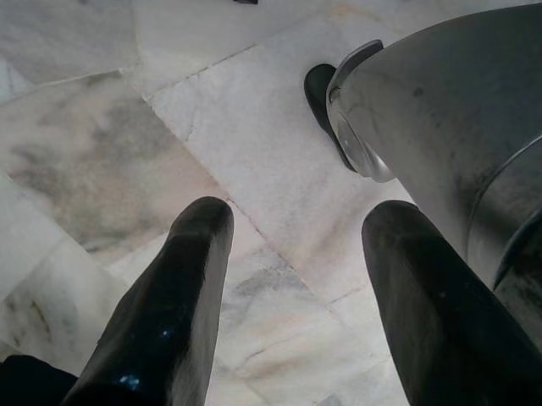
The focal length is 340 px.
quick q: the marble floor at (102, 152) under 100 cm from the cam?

Yep.

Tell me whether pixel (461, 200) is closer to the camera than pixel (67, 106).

Yep.

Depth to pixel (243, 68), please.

54.7 cm.

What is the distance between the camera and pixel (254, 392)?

74.5 cm.

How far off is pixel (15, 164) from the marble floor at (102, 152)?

16.4 cm.

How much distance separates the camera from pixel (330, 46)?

53.5 cm.

